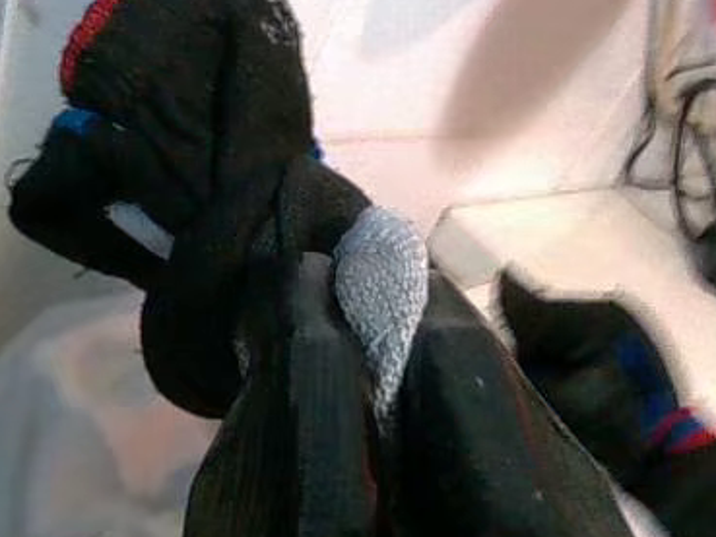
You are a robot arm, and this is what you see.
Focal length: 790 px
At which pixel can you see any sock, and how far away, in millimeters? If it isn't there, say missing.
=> [202, 175], 122 mm
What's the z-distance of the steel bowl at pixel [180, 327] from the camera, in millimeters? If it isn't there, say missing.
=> missing
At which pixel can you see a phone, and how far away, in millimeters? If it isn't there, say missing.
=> missing
